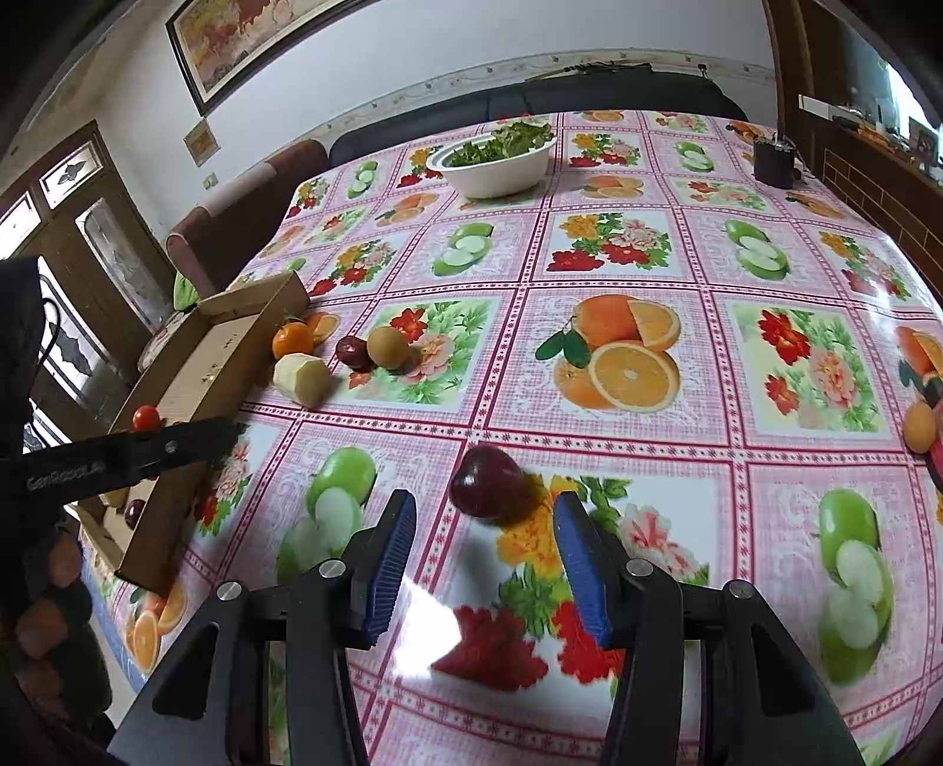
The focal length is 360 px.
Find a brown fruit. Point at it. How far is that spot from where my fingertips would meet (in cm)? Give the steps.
Where the fingertips would meet: at (483, 505), depth ≈ 12.9 cm
Brown fruit: at (388, 347), depth ≈ 20.5 cm
Ahead = object depth - fingertip depth = 20.5 - 12.9 = 7.6 cm
Right of the fingertips ≈ -5.5 cm
Down from the fingertips ≈ -7.0 cm
Distance = √(ahead² + right² + down²) = √(7.6² + (-5.5)² + (-7.0)²) = 11.7 cm
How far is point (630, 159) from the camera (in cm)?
35.0
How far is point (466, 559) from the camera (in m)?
0.134
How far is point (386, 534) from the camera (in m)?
0.093
